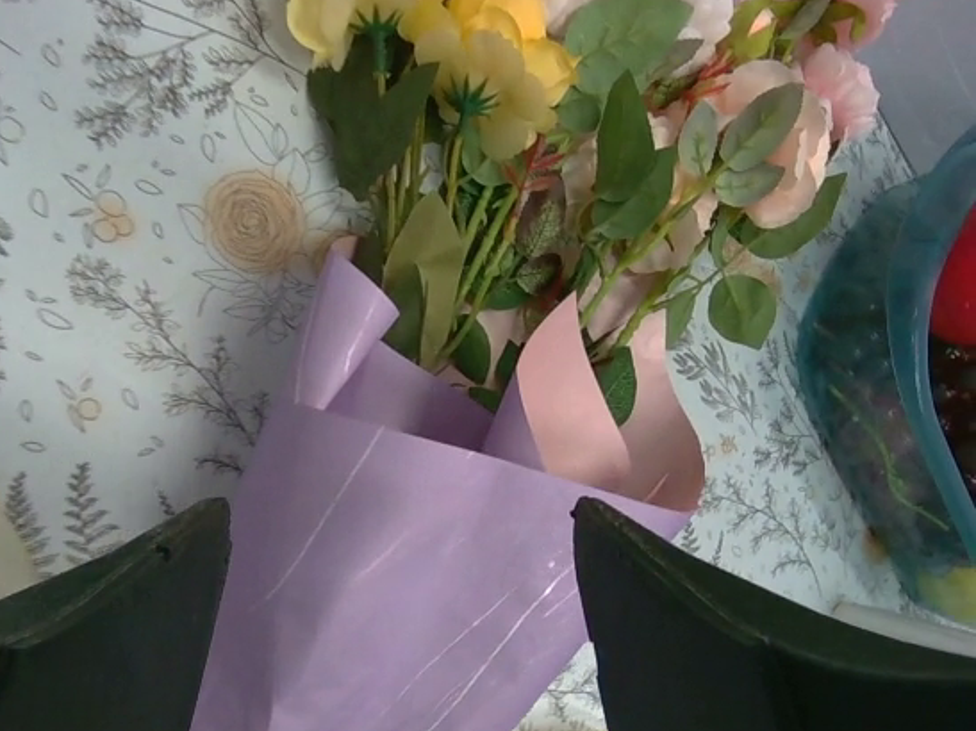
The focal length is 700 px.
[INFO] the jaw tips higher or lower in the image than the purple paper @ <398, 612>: higher
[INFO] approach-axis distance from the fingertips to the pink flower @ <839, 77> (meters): 0.289
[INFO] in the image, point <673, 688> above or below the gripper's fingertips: below
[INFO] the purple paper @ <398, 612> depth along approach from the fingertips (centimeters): 1.2
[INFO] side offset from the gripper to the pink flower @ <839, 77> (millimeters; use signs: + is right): +225
